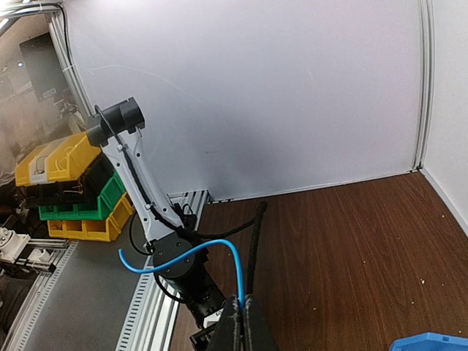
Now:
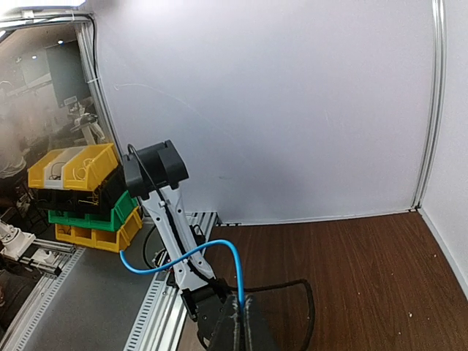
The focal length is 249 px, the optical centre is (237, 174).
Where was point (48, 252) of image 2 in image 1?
[43, 250]
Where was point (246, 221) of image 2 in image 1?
[239, 196]
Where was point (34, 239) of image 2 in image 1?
[29, 239]
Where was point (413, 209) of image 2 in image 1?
[415, 170]
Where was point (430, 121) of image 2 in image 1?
[423, 75]
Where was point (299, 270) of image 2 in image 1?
[297, 242]
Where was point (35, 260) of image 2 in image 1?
[30, 260]
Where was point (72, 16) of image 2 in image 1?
[40, 6]
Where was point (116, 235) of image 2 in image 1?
[105, 224]
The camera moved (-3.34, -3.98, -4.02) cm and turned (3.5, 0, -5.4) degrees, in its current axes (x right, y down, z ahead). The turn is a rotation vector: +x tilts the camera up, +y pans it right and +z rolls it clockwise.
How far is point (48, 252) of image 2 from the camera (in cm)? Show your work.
Same point in image 1: (43, 250)
Lens distortion: too large to triangulate
Depth ≈ 74.6 cm
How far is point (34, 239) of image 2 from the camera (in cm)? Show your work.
Same point in image 1: (29, 239)
Lens distortion: too large to triangulate
Depth ≈ 79.6 cm
